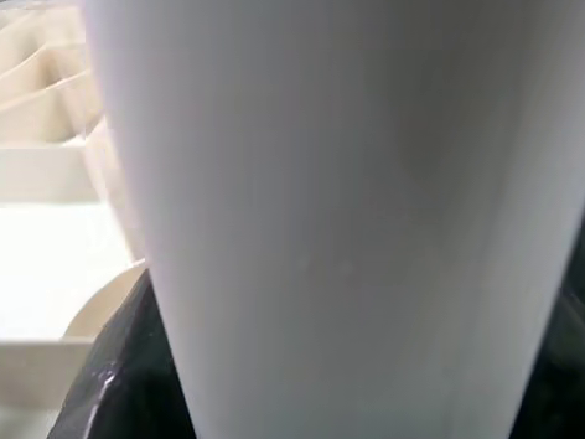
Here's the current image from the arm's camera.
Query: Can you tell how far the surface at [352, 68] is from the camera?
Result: ~0.038 m
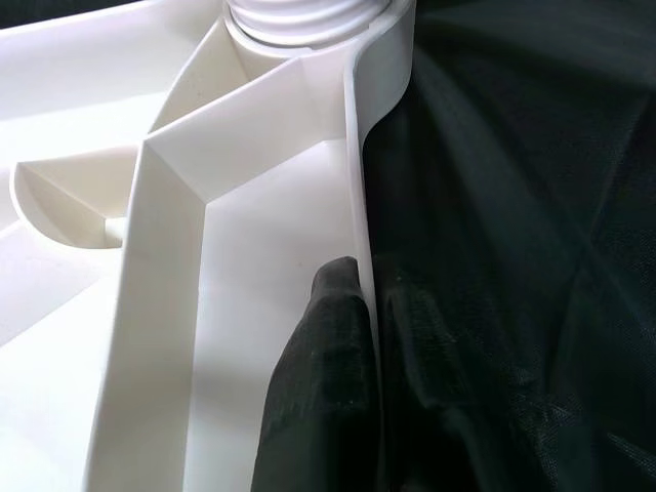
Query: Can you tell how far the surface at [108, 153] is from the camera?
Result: ~0.151 m
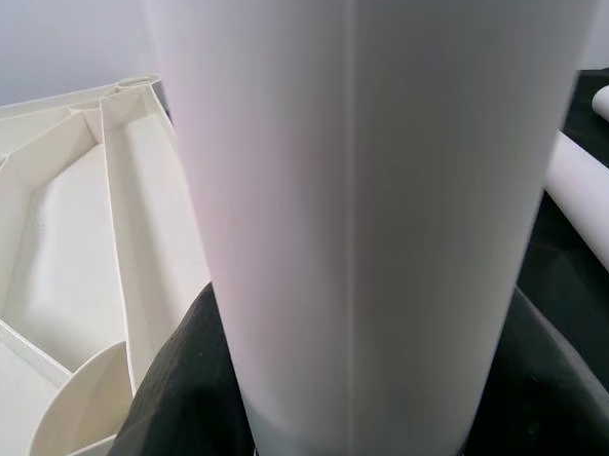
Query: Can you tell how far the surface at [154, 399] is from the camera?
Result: ~0.058 m
